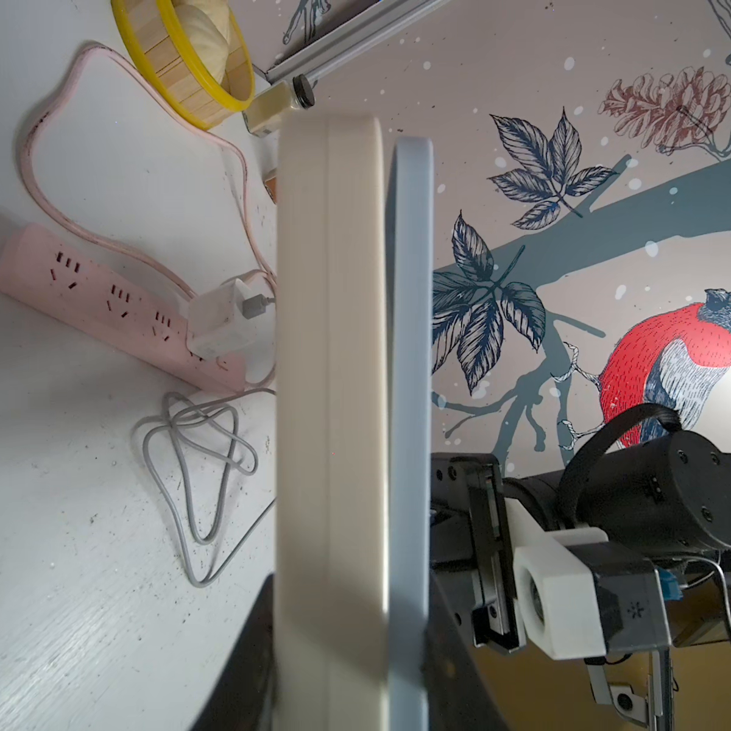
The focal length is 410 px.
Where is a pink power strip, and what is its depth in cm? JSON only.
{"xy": [45, 272], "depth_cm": 27.2}
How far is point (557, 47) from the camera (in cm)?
66.9
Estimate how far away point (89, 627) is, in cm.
27.4
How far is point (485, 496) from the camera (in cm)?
23.8
